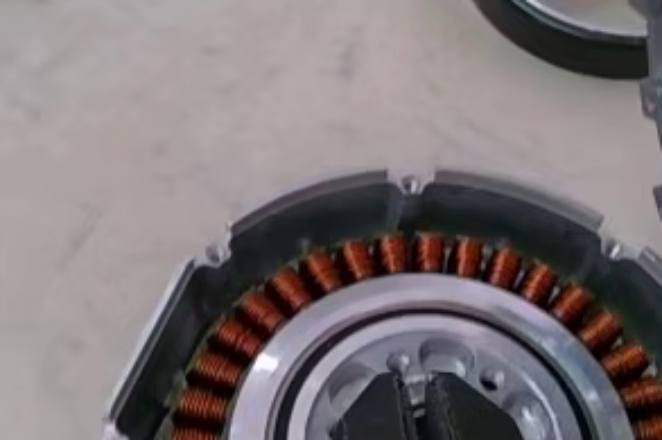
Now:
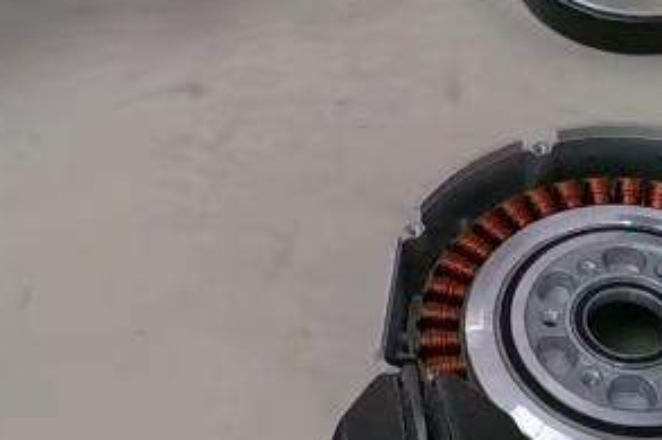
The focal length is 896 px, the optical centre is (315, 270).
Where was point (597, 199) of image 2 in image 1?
[460, 268]
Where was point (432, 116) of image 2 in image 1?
[322, 90]
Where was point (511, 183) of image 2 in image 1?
[368, 215]
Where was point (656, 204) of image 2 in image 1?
[528, 293]
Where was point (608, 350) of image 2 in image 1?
out of view
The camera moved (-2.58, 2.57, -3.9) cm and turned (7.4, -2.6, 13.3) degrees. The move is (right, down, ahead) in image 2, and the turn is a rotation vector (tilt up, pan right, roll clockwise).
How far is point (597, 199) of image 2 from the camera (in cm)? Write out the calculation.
Match in image 1: (460, 268)
Lens distortion: small
Corrected for the turn = (460, 268) rotated by (-7.4, 2.6, -13.3) degrees = (512, 345)
Parallax in y = 345 − 199 = 146 px
Pixels from centre = 345 − 270 = 75 px
Depth = (focal length × move down − pixels from centre × move ahead) / parallax = (896 × 2.57 − 75 × (-3.9)) / 146 = (2302.72 − (-292.5)) / 146 = 2595.22 / 146 = 17.8 cm
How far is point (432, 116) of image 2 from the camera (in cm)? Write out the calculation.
Match in image 1: (322, 90)
Lens distortion: small
Corrected for the turn = (322, 90) rotated by (-7.4, 2.6, -13.3) degrees = (334, 205)
Parallax in x = 334 − 432 = -98 px
Pixels from centre = 334 − 315 = 19 px
Depth = (focal length × move right − pixels from centre × move ahead) / parallax = (896 × (-2.58) − 19 × (-3.9)) / (-98) = (-2311.68 − (-74.1)) / (-98) = -2237.58 / (-98) = 22.8 cm
